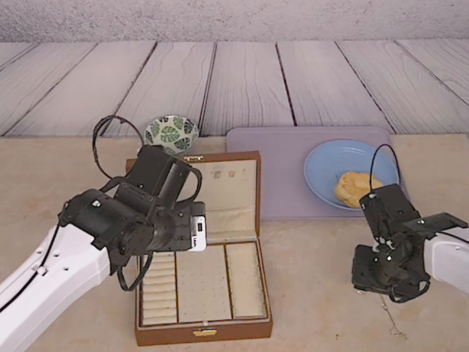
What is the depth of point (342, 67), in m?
1.123
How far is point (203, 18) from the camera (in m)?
1.042
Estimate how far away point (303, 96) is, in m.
1.180
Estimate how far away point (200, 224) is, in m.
0.732
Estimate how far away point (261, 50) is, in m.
1.087
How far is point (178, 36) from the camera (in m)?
1.068
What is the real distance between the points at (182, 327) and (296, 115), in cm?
58.1
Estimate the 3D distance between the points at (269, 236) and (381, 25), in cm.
47.1
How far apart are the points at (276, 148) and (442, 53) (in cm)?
39.8
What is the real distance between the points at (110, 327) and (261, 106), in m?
0.581
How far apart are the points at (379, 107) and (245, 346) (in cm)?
63.0
